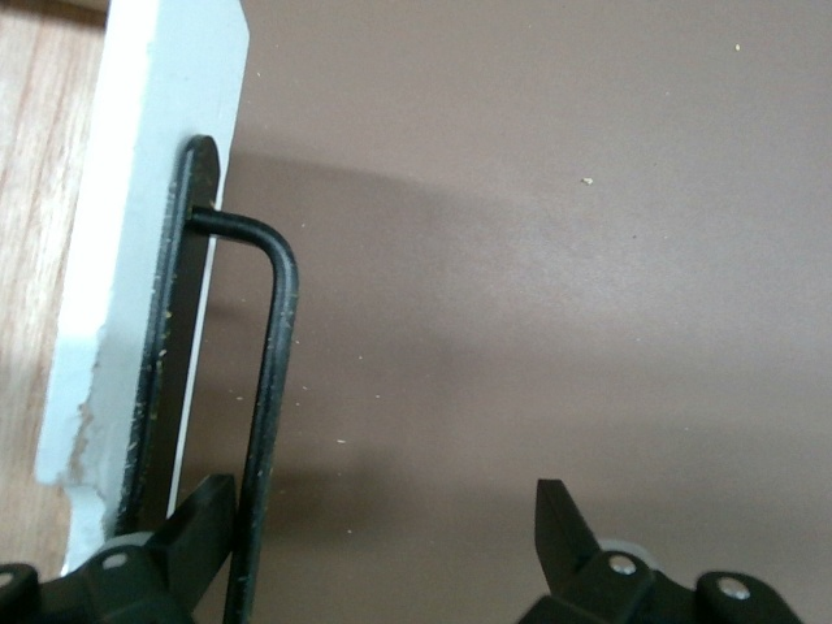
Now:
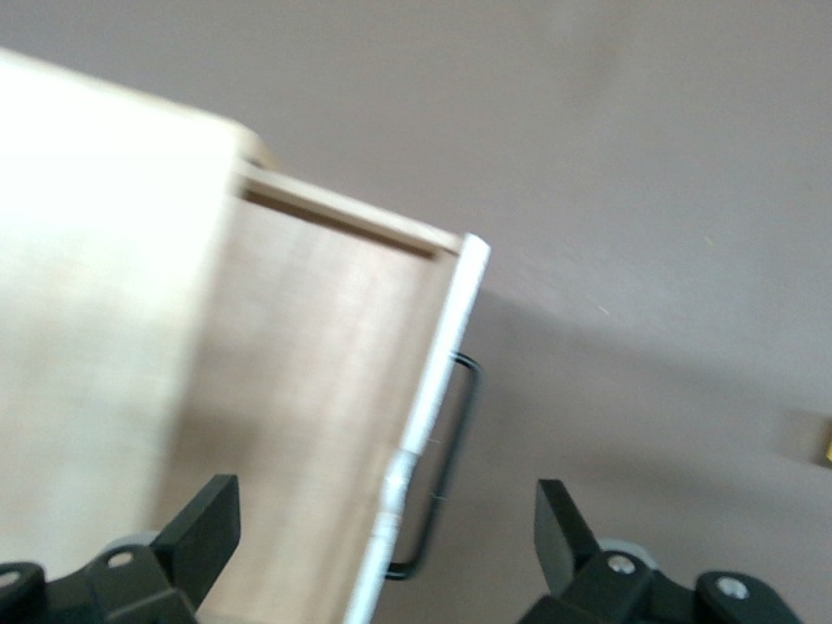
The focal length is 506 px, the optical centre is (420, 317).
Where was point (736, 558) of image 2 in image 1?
out of view
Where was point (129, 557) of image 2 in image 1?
on the gripper
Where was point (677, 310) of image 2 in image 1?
[715, 167]
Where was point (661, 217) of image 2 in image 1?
[664, 22]
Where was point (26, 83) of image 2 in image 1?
out of view
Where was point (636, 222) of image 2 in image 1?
[626, 35]
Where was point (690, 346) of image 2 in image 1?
[745, 222]
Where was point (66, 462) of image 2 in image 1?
out of view
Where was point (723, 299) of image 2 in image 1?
[784, 140]
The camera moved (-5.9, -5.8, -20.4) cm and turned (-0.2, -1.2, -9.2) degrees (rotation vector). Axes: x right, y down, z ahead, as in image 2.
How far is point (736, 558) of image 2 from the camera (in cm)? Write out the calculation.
Match in image 1: out of view, so can't triangulate
Depth by eye ~ 52.6 cm
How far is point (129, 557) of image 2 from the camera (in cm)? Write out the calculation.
Match in image 1: it moves with the camera, so can't triangulate
Depth by eye ~ 10.8 cm
